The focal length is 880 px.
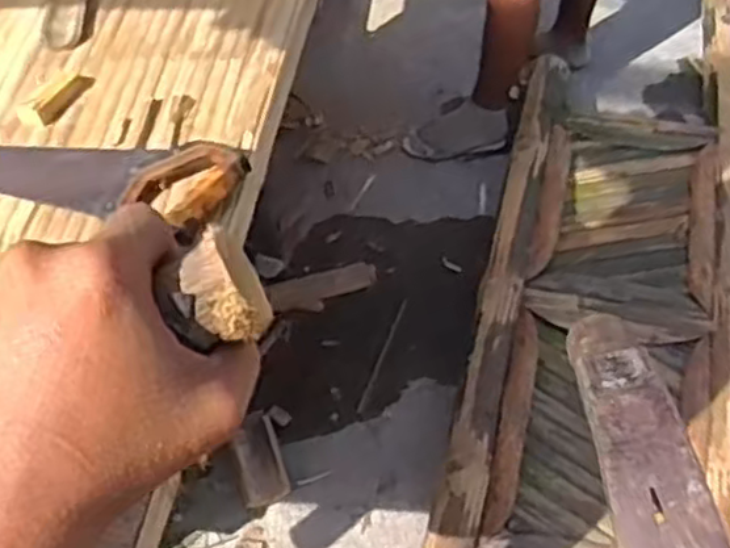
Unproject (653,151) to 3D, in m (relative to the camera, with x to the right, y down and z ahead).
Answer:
(0.642, -0.271, 1.965)

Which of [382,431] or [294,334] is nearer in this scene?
[382,431]

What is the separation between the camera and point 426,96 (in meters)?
2.280

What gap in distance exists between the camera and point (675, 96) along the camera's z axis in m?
2.194

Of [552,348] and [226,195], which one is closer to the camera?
[226,195]

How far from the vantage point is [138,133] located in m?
1.135

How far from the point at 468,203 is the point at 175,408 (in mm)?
1817

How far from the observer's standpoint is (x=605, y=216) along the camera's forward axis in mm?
1848

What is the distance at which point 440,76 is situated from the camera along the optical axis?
2.293 metres

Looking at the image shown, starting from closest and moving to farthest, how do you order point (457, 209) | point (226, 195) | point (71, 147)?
point (226, 195)
point (71, 147)
point (457, 209)

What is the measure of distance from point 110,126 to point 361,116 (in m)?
1.209

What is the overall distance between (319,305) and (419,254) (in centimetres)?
26.1

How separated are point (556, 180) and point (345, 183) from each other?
508 mm

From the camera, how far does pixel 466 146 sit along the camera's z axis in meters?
2.148

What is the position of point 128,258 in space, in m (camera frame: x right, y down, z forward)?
(-0.075, -0.005, 0.280)

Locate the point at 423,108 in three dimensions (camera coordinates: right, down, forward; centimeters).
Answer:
(14.9, -41.9, 225.5)

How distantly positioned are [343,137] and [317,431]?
0.854 meters

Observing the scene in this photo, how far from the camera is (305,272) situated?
197.9cm

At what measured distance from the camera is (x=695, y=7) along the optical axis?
2302 millimetres

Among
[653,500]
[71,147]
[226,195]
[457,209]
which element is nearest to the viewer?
[653,500]

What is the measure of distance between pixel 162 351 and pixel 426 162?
6.265 ft

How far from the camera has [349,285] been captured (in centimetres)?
191.3

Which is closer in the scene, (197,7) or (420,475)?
(197,7)
